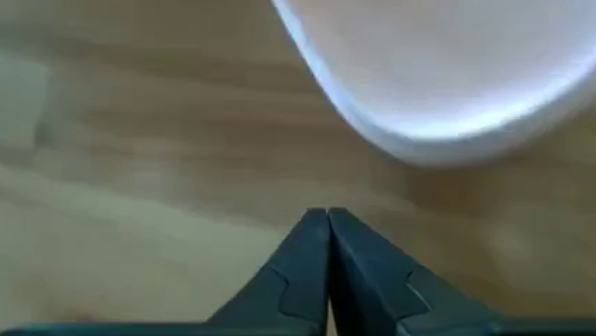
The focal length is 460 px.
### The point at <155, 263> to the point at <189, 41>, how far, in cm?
About 7.9 cm.

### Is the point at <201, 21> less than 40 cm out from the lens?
Yes

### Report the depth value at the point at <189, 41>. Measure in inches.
Looks like 6.3 in.

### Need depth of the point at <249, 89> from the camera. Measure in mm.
152 mm or so.

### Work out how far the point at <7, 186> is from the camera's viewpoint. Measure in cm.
That's 17.7 cm.

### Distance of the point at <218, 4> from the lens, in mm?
Roughly 159 mm.

